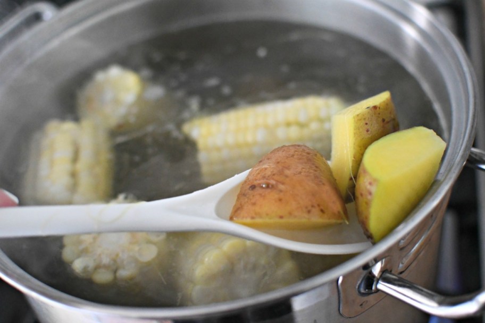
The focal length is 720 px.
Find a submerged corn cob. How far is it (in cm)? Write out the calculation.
Location: (260, 132)
Edge pixels: (198, 150), (343, 107)
Apparent size = √((343 - 198)² + (150 - 107)²) = 151 px
Real size ≈ 7.8 cm
Depth = focal length · real size / apparent size = 720 · 7.8 / 151 = 37.2 cm
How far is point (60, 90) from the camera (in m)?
0.426
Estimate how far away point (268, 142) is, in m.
0.365
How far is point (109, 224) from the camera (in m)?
0.310
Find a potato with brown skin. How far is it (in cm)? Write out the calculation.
Location: (290, 192)
Edge pixels: (237, 196), (337, 188)
Apparent size = √((337 - 237)² + (196 - 188)²) = 100 px
Real size ≈ 4.1 cm
Depth = focal length · real size / apparent size = 720 · 4.1 / 100 = 29.5 cm
